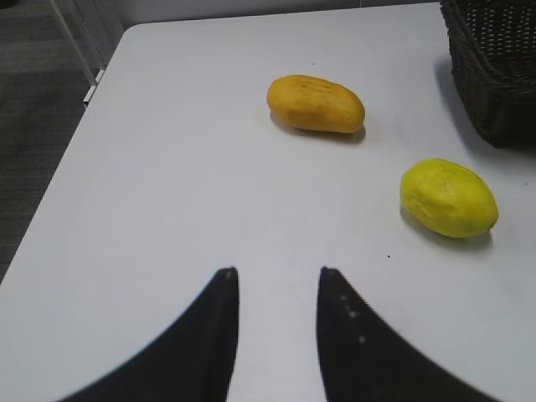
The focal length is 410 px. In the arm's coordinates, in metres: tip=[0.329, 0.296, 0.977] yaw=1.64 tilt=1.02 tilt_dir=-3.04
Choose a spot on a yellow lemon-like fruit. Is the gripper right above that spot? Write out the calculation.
Yellow lemon-like fruit: pixel (448, 198)
Going straight down, the gripper lands: below the picture
Gap right in the picture ≈ 0.132 m
Gap up in the picture ≈ 0.149 m
Picture right, in the arm's axes = (cos(yaw), sin(yaw)) = (cos(1.64), sin(1.64)) = (-0.069, 0.998)
Picture up, in the arm's axes = (-sin(yaw), cos(yaw)) = (-0.998, -0.069)
Move = gap right · picture right + gap up · picture up = 0.132 · (-0.069, 0.998) + 0.149 · (-0.998, -0.069) = (-0.158, 0.121) m
Goal = tip + move = (0.329, 0.296) + (-0.158, 0.121) = (0.171, 0.417) m
Distance to move = √((-0.158)² + 0.121²) = 0.199 m
Lined up (within 0.02 m)? 0.199 ≥ 0.02, so no
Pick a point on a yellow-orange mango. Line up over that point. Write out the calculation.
Yellow-orange mango: pixel (316, 104)
Going straight down, the gripper lands: below the picture
Gap right in the picture ≈ 0.035 m
Gap up in the picture ≈ 0.280 m
Picture right, in the arm's axes = (cos(yaw), sin(yaw)) = (cos(1.64), sin(1.64)) = (-0.069, 0.998)
Picture up, in the arm's axes = (-sin(yaw), cos(yaw)) = (-0.998, -0.069)
Move = gap right · picture right + gap up · picture up = 0.035 · (-0.069, 0.998) + 0.280 · (-0.998, -0.069) = (-0.282, 0.016) m
Goal = tip + move = (0.329, 0.296) + (-0.282, 0.016) = (0.047, 0.312) m
Distance to move = √((-0.282)² + 0.016²) = 0.282 m
Lined up before moving (within 0.02 m)? 0.282 ≥ 0.02, so no
